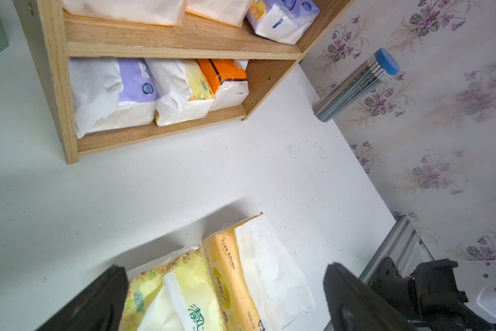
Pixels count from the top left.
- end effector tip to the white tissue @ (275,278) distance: 21.2 centimeters
